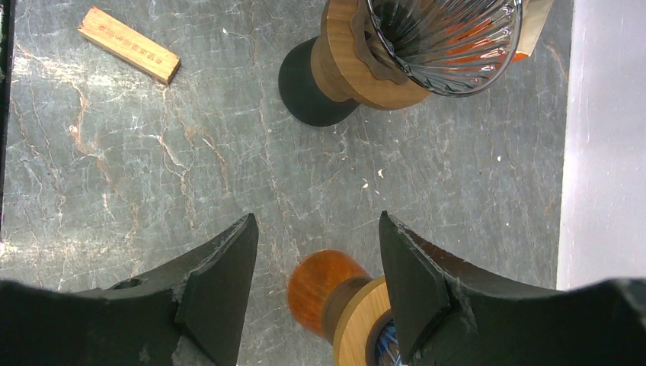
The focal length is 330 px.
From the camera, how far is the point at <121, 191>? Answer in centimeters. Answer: 29.2cm
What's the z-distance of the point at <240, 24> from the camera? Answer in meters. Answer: 0.330m
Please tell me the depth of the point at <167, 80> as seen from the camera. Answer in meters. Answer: 0.294m
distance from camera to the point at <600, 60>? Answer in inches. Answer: 20.5in
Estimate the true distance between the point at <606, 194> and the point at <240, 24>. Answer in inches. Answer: 22.6in
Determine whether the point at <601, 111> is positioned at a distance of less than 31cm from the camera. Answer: no
